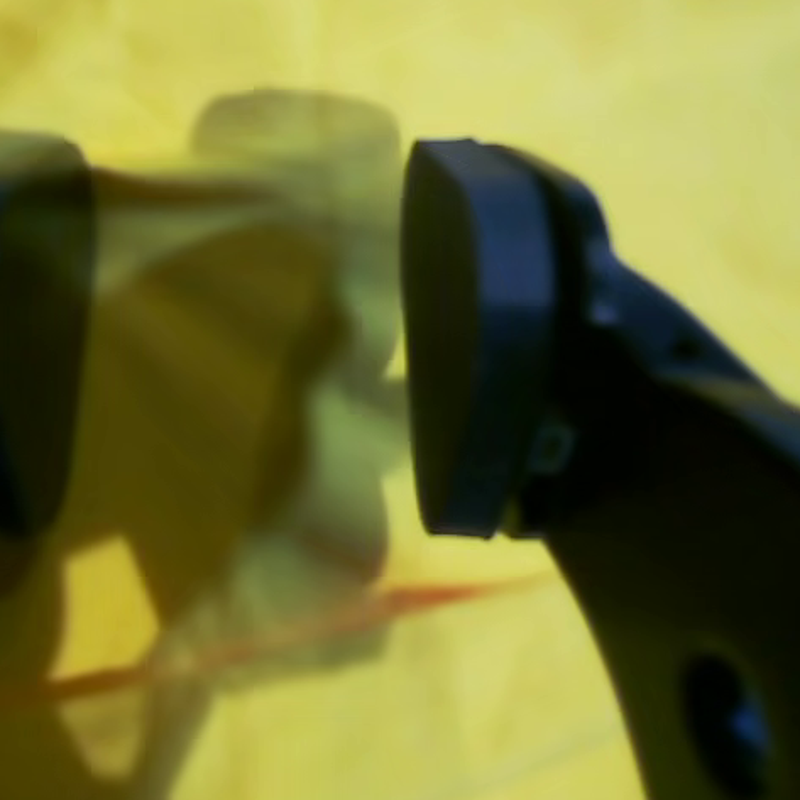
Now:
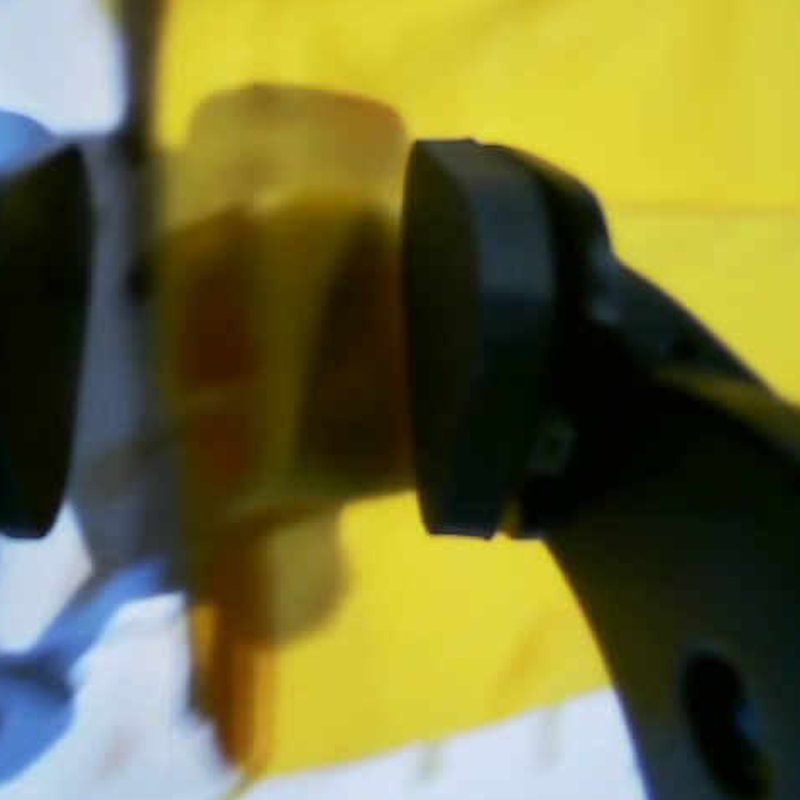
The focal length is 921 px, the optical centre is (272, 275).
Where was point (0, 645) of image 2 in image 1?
out of view
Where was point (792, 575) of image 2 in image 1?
on the gripper
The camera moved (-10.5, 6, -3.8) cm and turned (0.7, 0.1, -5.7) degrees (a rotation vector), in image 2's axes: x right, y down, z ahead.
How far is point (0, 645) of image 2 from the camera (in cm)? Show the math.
In image 1: out of view, so can't triangulate
Estimated depth ≈ 12.6 cm
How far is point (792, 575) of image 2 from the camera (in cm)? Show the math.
In image 1: it moves with the camera, so can't triangulate
Estimated depth ≈ 6.3 cm
